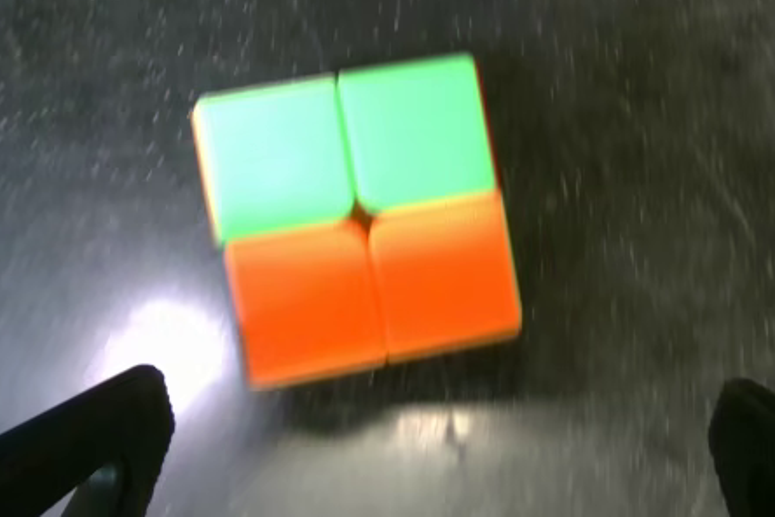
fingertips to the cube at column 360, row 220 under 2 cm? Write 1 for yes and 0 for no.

0

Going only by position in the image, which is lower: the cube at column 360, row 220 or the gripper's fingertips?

the gripper's fingertips

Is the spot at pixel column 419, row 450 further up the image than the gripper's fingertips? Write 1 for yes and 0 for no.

0

